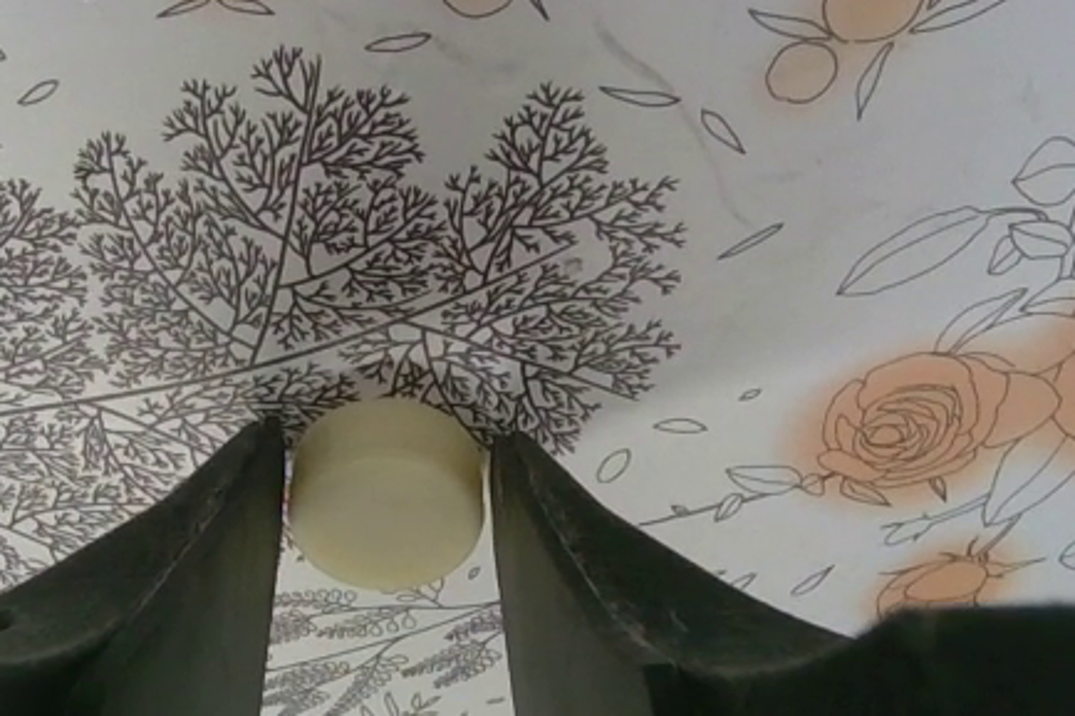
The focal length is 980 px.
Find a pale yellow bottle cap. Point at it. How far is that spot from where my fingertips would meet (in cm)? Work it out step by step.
Where the fingertips would meet: pixel (384, 446), depth ≈ 14.9 cm
Pale yellow bottle cap: pixel (387, 491), depth ≈ 14.2 cm
Forward = object depth - fingertip depth = 14.2 - 14.9 = -0.7 cm
Right of the fingertips ≈ 0.0 cm
Down from the fingertips ≈ 0.6 cm
Total distance = sqrt(forward^2 + right^2 + down^2) = sqrt((-0.7)^2 + 0.0^2 + 0.6^2) = 0.9 cm
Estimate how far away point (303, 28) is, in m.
0.118
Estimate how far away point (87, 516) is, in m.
0.162
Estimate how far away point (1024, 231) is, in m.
0.130
